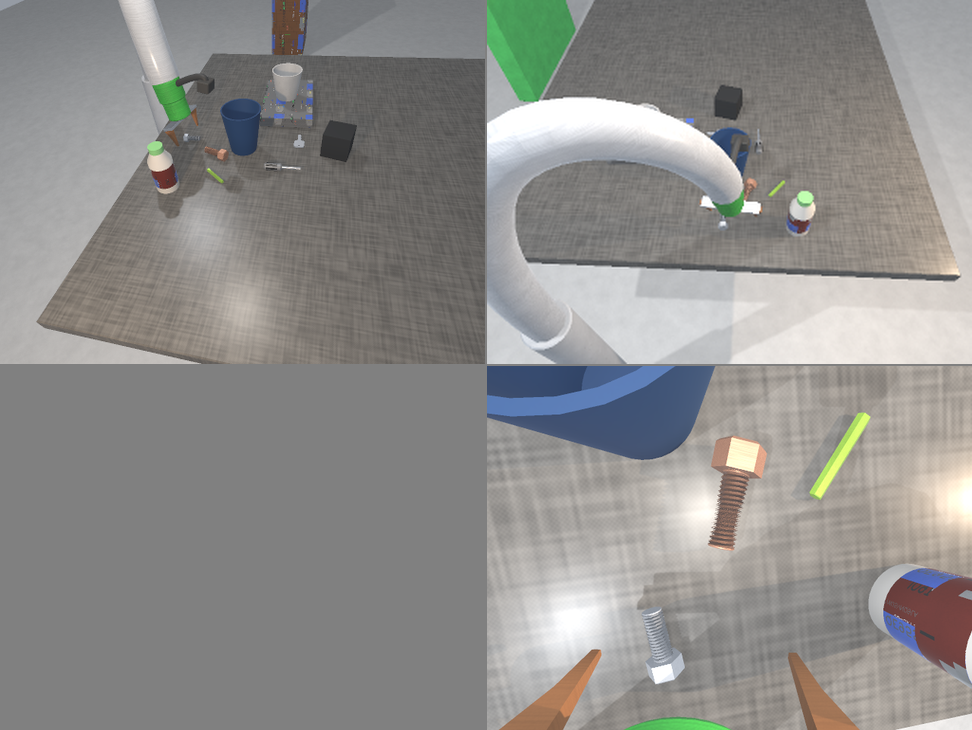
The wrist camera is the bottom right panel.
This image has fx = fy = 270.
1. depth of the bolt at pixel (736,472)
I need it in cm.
about 14.0 cm
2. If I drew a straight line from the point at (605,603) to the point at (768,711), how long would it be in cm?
about 13.0 cm
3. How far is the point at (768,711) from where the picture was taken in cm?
about 18.2 cm
